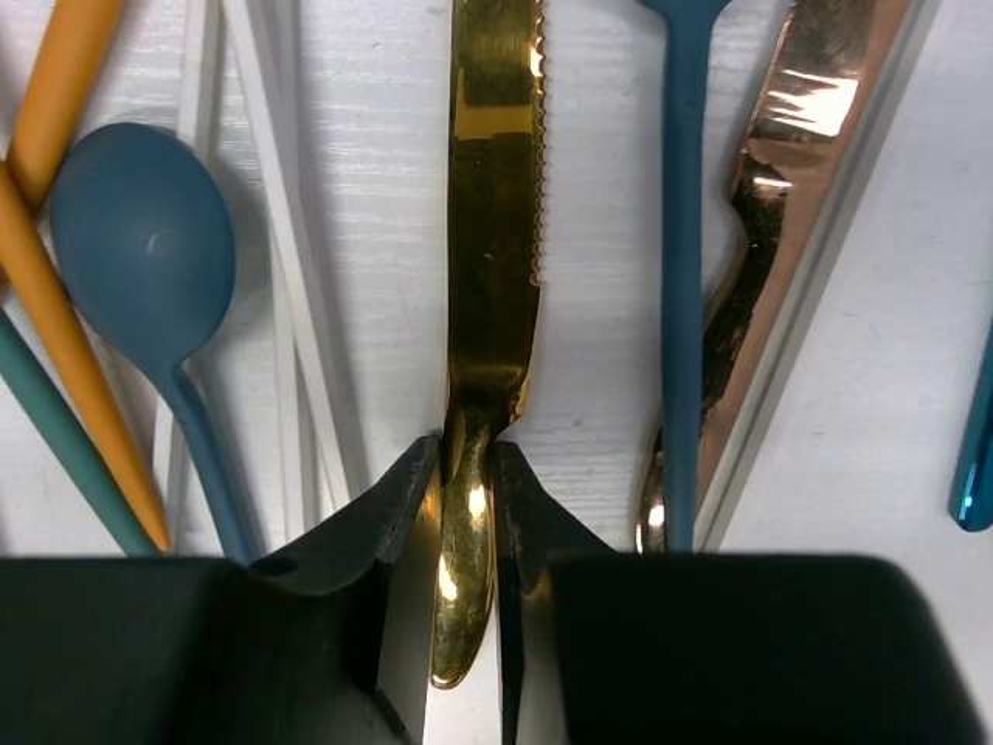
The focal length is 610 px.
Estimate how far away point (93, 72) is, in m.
0.105
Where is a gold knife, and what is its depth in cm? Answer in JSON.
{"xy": [498, 86], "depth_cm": 10.5}
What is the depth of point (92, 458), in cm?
13.8
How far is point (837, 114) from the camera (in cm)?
11.0
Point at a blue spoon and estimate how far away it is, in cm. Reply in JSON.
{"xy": [143, 239], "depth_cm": 11.0}
